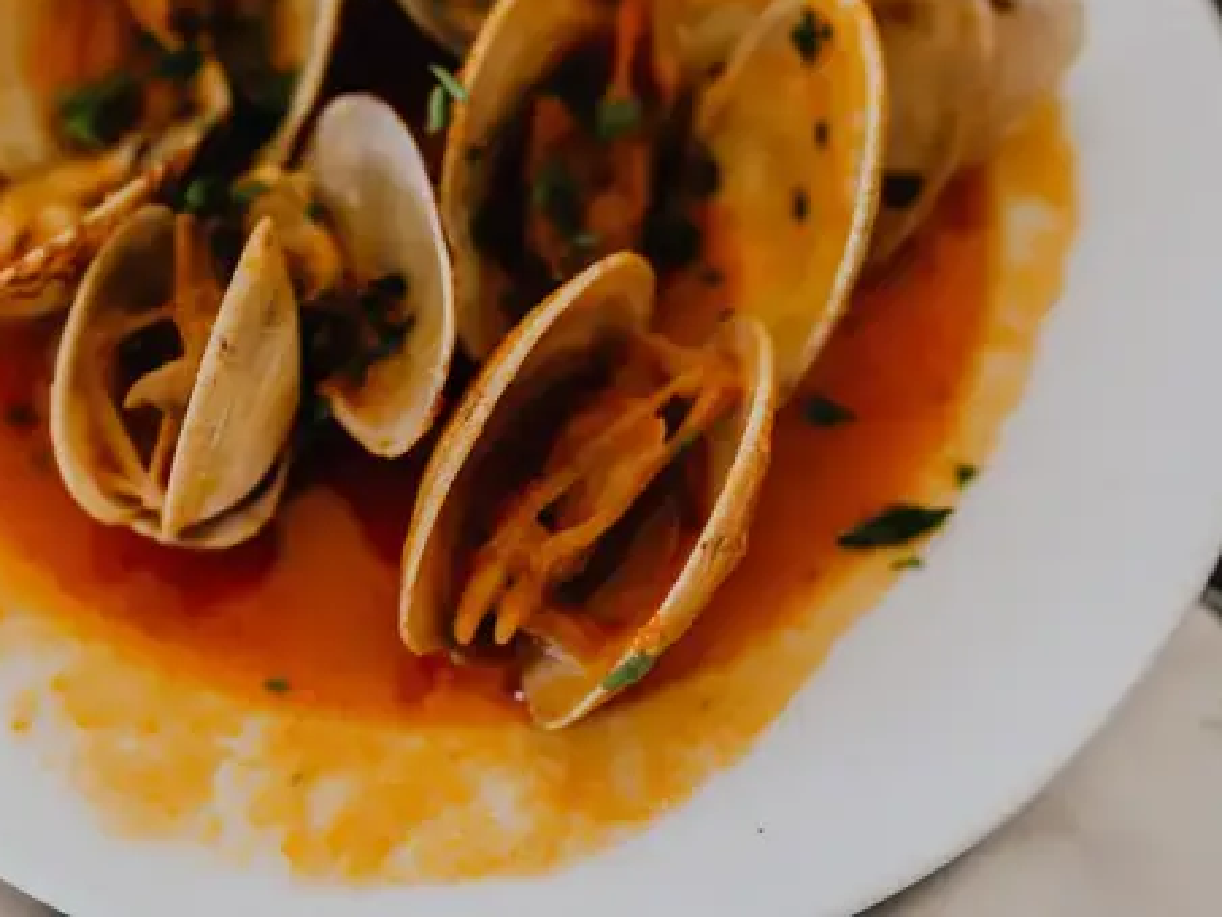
point 139,136 z distance from camera:
386 mm.
straight-line distance the open clam shell at 588,493 to the clam at 123,20:
94 mm.
depth at the shellfish dish:
362 mm.
the open clam shell at 588,493 range from camera:
354 mm.
viewer distance to the clam at 123,20:
401 mm.
estimated depth of the clam shell at 509,90:
371 mm.
